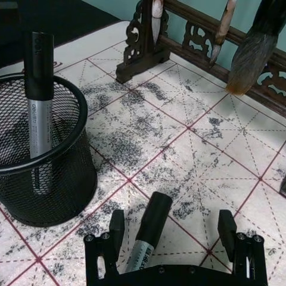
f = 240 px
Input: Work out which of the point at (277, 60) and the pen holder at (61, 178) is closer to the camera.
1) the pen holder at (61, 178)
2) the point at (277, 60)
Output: 1) the pen holder at (61, 178)
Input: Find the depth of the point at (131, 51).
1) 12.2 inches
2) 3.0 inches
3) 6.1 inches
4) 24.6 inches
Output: 1) 12.2 inches
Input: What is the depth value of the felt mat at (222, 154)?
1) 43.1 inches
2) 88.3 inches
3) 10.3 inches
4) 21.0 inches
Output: 3) 10.3 inches
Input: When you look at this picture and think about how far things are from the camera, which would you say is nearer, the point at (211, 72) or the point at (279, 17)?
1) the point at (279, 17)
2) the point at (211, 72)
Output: 1) the point at (279, 17)
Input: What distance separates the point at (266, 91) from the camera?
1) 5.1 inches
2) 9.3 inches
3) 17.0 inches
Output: 2) 9.3 inches
